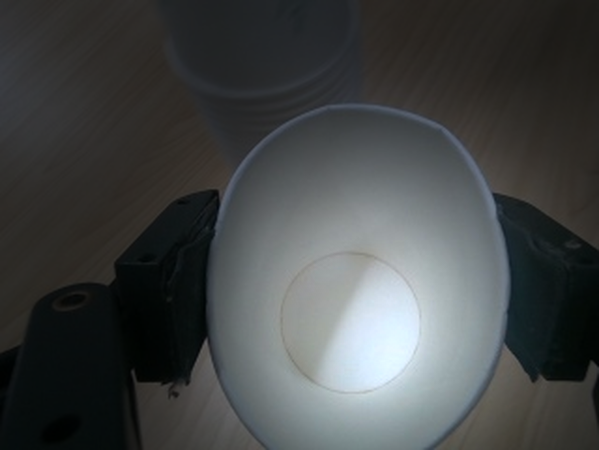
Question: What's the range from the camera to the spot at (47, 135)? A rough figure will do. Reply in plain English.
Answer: 28 cm.

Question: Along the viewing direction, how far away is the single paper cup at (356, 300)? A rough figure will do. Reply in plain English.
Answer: The single paper cup at (356, 300) sits about 14 cm away.

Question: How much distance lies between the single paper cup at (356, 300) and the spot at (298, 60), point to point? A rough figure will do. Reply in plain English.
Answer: Estimated: 8 cm.

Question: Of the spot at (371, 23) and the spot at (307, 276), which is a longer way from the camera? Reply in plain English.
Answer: Looks like the spot at (371, 23).

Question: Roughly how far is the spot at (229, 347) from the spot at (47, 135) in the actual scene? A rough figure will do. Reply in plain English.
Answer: Around 26 cm, point to point.

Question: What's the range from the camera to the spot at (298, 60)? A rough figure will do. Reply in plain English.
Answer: Its depth is about 13 cm.

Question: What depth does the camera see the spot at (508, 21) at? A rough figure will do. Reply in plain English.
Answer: 27 cm or so.

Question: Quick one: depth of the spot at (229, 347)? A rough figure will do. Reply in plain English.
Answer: Its depth is about 9 cm.

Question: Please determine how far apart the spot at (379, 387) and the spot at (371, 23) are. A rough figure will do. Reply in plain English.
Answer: Best guess: 25 cm.

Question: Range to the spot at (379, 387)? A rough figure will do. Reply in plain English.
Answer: It's 12 cm away.

